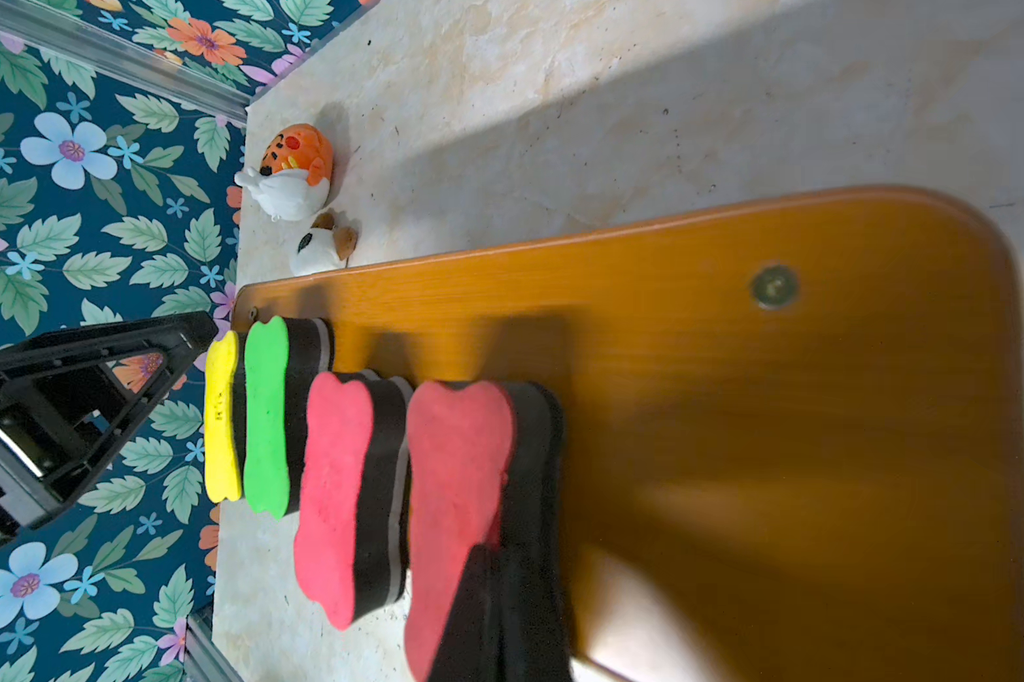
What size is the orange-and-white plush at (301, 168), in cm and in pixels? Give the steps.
Actual span ≈ 9.3 cm
Endpoints: (262, 207), (330, 141)
Apparent span = √((330 − 262)² + (207 − 141)²) = 95 px
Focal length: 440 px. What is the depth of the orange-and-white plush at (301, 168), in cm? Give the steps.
Depth = focal length × actual span ÷ apparent span = 440 × 9.3 ÷ 95 = 43.1 cm
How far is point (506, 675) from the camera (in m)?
0.063
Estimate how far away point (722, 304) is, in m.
0.086
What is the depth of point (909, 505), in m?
0.067
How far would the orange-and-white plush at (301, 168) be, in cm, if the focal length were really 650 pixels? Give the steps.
Depth = focal length × actual span ÷ apparent span = 650 × 9.3 ÷ 95 = 63.6 cm
